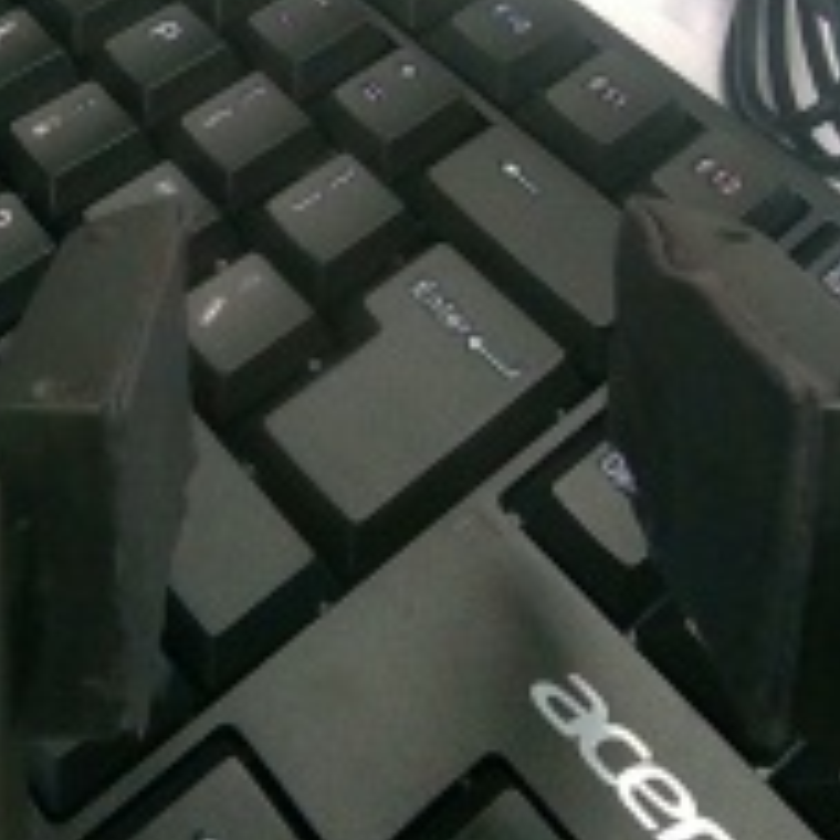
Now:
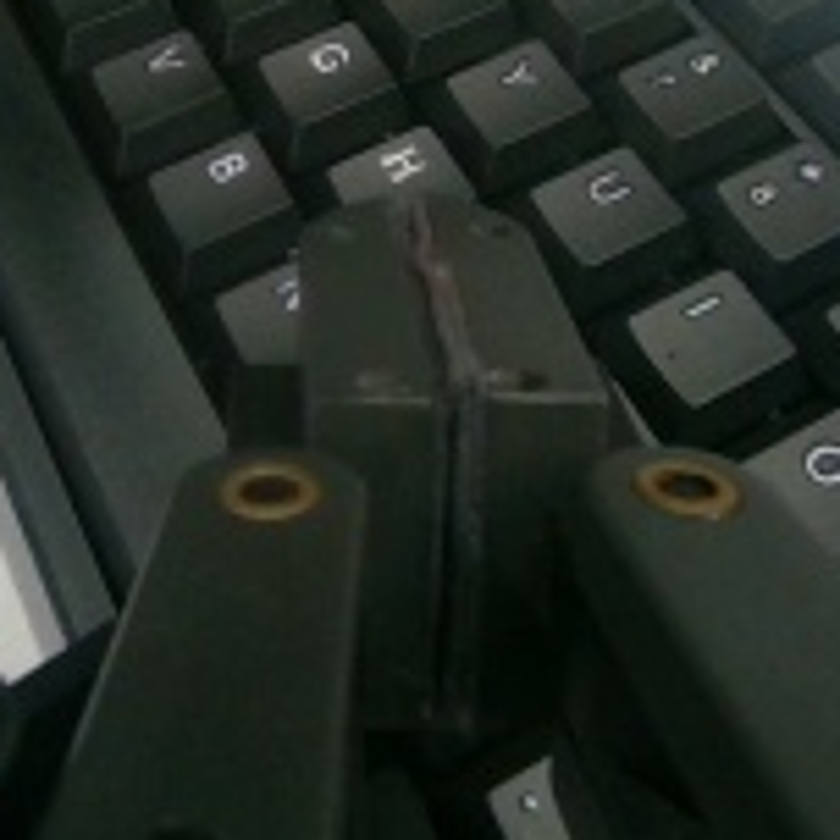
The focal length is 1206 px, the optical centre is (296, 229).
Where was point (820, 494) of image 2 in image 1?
out of view
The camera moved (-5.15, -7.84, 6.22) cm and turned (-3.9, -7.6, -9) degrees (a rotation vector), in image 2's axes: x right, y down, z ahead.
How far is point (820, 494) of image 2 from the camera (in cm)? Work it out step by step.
Match in image 1: out of view, so can't triangulate
Depth ~ 11.7 cm
